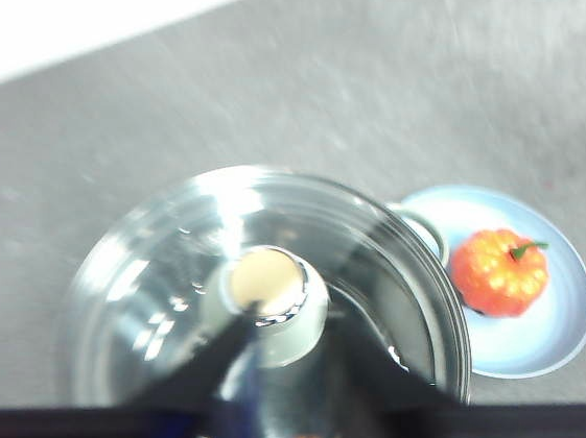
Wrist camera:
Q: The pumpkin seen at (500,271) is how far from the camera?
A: 40.6 cm
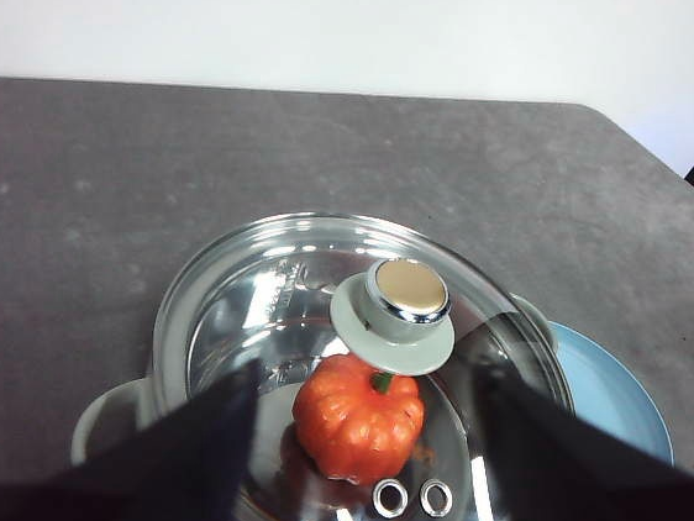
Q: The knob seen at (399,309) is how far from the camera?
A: 27.1 cm
